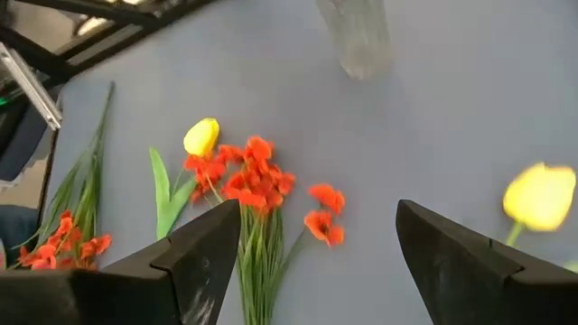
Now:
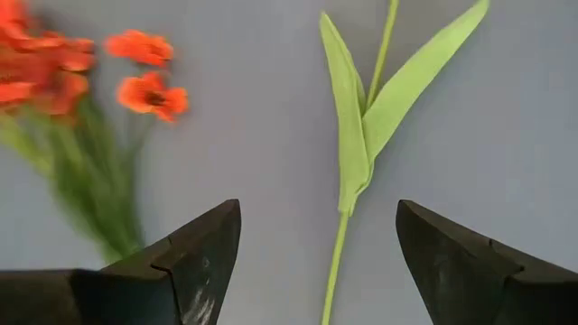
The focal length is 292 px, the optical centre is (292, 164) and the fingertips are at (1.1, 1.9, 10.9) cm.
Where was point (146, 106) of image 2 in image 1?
[319, 233]
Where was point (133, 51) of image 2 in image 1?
[322, 196]
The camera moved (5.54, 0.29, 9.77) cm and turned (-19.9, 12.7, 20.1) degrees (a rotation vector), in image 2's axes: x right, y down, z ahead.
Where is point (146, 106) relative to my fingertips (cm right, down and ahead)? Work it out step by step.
In image 1: (319, 233)
Lens distortion: small
Corrected for the turn = (319, 233) rotated by (19.9, -12.7, -20.1) degrees = (259, 130)
Shift in x = 259 − 146 = 113 px
Pixels from centre = 259 − 292 = -33 px
Depth = (focal length × move right − pixels from centre × move ahead) / shift = (292 × 5.54 − (-33) × 9.77) / 113 = (1617.68 − (-322.41)) / 113 = 1940.09 / 113 = 17.2 cm
Right of the camera = (x − centre x) × depth / focal length = (146 − 292) × 17.2 / 292 = -8.6 cm
Down from the camera = (y − centre y) × depth / focal length = (106 − 164) × 17.2 / 292 = -3.4 cm
Offset = (right, down, depth) − fingertips = (-8.6, -3.4, 17.2) − (1.1, 1.9, 10.9) = (-9.7, -5.3, 6.3) cm
Between the fingers? no
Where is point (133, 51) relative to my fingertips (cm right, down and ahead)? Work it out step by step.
In image 1: (322, 196)
Lens distortion: small
Corrected for the turn = (322, 196) rotated by (19.9, -12.7, -20.1) degrees = (249, 94)
Shift in x = 249 − 133 = 116 px
Pixels from centre = 249 − 292 = -43 px
Depth = (focal length × move right − pixels from centre × move ahead) / shift = (292 × 5.54 − (-43) × 9.77) / 116 = (1617.68 − (-420.11)) / 116 = 2037.79 / 116 = 17.6 cm
Right of the camera = (x − centre x) × depth / focal length = (133 − 292) × 17.6 / 292 = -9.6 cm
Down from the camera = (y − centre y) × depth / focal length = (51 − 164) × 17.6 / 292 = -6.8 cm
Offset = (right, down, depth) − fingertips = (-9.6, -6.8, 17.6) − (1.1, 1.9, 10.9) = (-10.7, -8.7, 6.7) cm
Between the fingers? no
